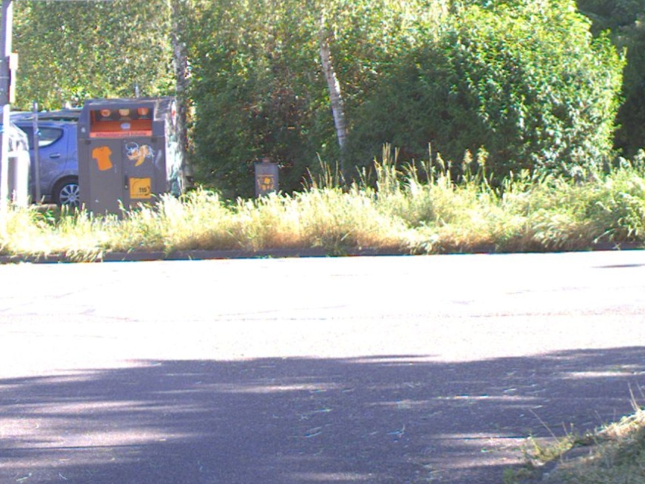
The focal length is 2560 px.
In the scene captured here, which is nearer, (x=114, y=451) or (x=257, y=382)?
(x=114, y=451)

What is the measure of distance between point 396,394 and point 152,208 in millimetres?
20378

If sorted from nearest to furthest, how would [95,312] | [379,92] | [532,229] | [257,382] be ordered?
[257,382] → [95,312] → [532,229] → [379,92]

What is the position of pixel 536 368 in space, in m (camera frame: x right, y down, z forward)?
(1.29, 0.75, 15.44)

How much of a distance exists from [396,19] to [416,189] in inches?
188

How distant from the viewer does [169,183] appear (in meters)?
34.3

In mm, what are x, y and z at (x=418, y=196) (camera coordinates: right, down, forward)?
(1170, -561, 31265)

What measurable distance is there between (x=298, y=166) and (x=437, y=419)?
2119cm

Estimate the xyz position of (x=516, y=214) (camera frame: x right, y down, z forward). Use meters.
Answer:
(2.28, -0.32, 30.15)

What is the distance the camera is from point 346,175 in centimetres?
3721

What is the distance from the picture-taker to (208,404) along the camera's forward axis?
13.9 m

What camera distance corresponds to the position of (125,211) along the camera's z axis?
34.5 meters

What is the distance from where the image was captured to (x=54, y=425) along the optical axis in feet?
43.2

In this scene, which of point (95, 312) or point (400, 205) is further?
point (400, 205)

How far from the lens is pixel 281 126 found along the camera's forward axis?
3949 centimetres

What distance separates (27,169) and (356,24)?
17.9 ft

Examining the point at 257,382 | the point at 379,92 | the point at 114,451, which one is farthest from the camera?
the point at 379,92

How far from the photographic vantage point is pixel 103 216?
1432 inches

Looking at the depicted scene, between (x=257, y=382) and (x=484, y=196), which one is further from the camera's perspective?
(x=484, y=196)

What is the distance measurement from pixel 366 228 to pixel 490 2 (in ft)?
29.7

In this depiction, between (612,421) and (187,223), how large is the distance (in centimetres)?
1817

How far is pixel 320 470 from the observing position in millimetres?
11389

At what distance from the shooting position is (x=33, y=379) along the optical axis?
15.3 m
